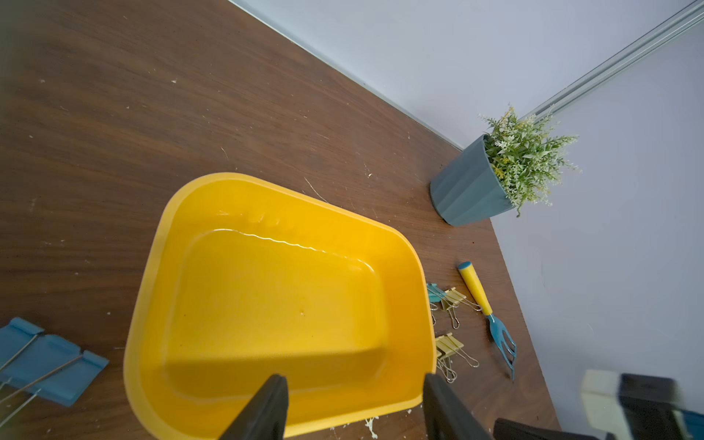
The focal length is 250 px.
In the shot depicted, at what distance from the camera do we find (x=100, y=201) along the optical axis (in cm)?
18.5

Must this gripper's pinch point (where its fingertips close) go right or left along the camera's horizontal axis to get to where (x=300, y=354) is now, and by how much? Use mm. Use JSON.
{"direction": "left", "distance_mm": 49}

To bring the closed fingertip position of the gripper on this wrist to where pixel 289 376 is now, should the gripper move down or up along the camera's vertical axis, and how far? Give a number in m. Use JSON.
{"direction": "down", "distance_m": 0.064}

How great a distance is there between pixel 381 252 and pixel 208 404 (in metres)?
0.21

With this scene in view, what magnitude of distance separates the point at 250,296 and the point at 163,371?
0.07 meters

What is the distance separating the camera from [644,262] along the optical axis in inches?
19.19

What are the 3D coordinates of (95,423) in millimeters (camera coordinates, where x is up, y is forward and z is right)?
(-104, 148, -156)

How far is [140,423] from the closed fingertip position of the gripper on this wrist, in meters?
0.16

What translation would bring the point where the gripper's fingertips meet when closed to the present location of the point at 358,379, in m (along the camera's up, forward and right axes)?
(-0.087, 0.164, 0.006)

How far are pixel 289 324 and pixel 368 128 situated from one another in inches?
13.67

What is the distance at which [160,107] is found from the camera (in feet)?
0.77

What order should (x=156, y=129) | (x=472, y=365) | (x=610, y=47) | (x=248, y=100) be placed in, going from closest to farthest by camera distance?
(x=156, y=129) → (x=248, y=100) → (x=472, y=365) → (x=610, y=47)

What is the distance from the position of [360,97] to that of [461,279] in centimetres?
37.0

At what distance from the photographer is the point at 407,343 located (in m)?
0.28

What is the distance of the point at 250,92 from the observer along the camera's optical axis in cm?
30.8

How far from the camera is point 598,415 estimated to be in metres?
0.17

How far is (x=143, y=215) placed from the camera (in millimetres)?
198

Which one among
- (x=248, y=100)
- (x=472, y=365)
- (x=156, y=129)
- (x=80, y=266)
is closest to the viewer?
(x=80, y=266)

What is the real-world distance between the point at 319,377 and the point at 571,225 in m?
0.67

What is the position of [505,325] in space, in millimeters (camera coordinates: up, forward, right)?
(-167, 512, 317)

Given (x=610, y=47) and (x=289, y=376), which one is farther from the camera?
(x=610, y=47)

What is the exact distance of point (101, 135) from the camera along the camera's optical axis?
0.20 m

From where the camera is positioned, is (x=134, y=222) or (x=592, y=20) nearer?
(x=134, y=222)

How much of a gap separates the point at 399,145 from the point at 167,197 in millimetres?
405

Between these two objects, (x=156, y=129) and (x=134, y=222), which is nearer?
(x=134, y=222)

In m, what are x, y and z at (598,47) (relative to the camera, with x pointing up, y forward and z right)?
(0.368, 0.507, 0.502)

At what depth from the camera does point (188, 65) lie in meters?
0.27
